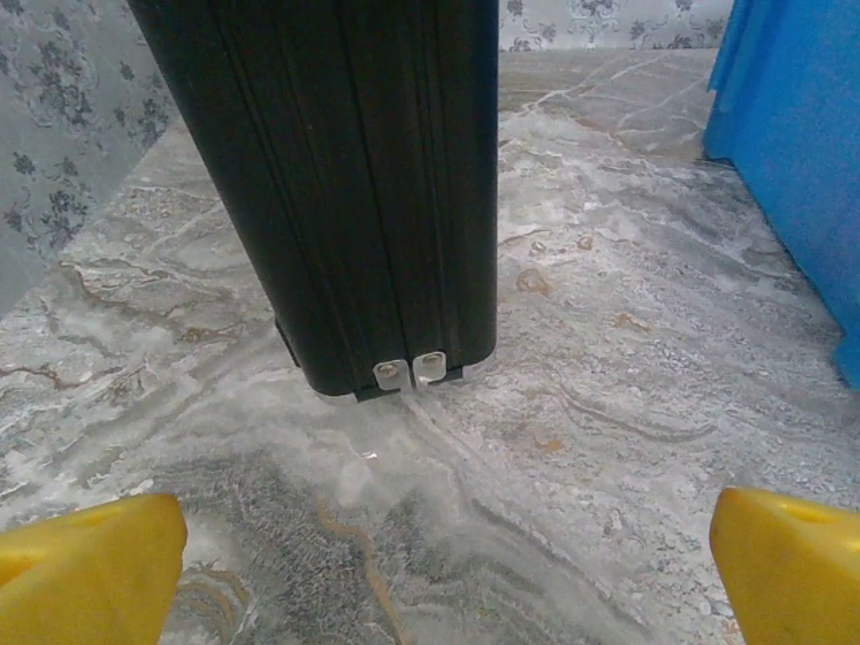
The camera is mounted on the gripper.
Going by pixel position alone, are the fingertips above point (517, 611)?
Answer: Yes.
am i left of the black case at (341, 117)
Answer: No.
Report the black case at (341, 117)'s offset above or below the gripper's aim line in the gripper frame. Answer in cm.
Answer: It's 6.4 centimetres up.
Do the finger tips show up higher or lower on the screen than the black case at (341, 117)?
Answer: The finger tips are lower in the frame.
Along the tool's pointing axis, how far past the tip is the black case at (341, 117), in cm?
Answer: The black case at (341, 117): 4.0 centimetres.
